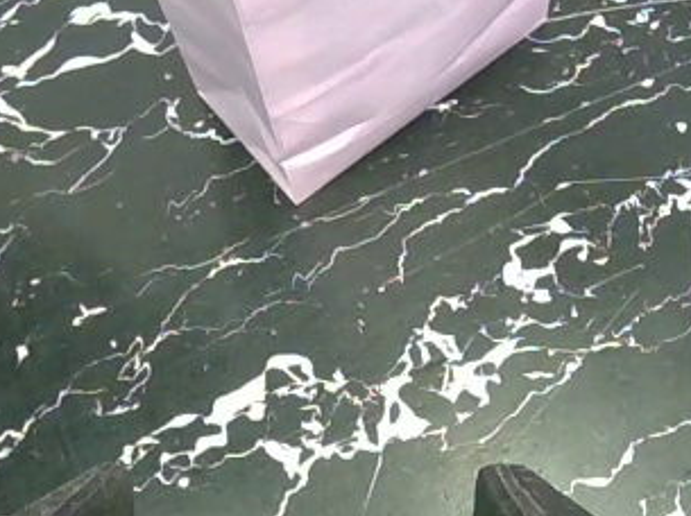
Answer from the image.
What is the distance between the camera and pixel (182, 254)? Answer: around 0.413 meters
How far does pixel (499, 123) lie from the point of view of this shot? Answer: around 0.422 meters
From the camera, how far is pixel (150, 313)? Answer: around 0.404 meters
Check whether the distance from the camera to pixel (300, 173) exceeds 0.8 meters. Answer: no
